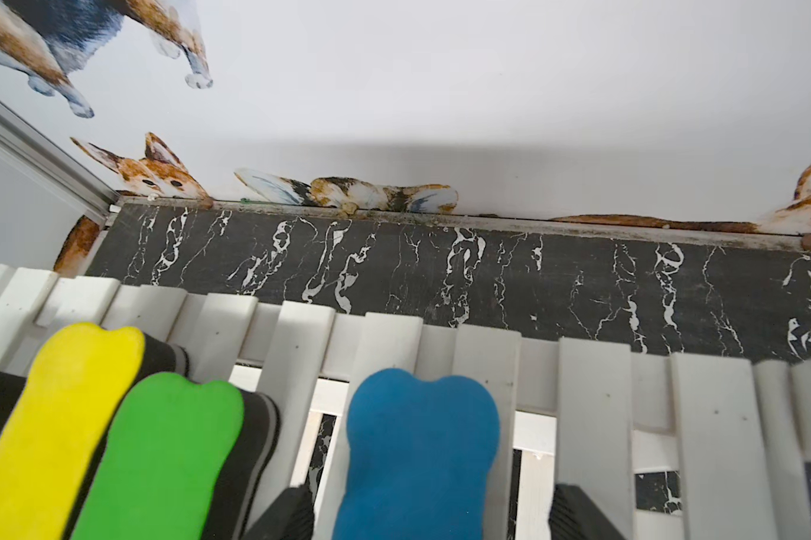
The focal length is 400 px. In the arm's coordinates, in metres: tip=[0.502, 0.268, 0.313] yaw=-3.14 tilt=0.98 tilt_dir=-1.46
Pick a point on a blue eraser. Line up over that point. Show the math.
Blue eraser: pixel (417, 472)
Where the gripper would land: (453, 509)
Gap right in the picture ≈ -0.009 m
Gap up in the picture ≈ 0.007 m
Picture right, in the arm's axes = (cos(yaw), sin(yaw)) = (cos(-3.14), sin(-3.14)) = (-1.000, -0.002)
Picture up, in the arm's axes = (-sin(yaw), cos(yaw)) = (0.002, -1.000)
Move = gap right * picture right + gap up * picture up = -0.009 * (-1.000, -0.002) + 0.007 * (0.002, -1.000) = (0.009, -0.007) m
Goal = tip + move = (0.502, 0.268) + (0.009, -0.007) = (0.511, 0.261) m
Distance to move = sqrt(0.009^2 + (-0.007)^2) = 0.011 m
Already lined up (within 0.02 m)? 0.011 < 0.02, so yes
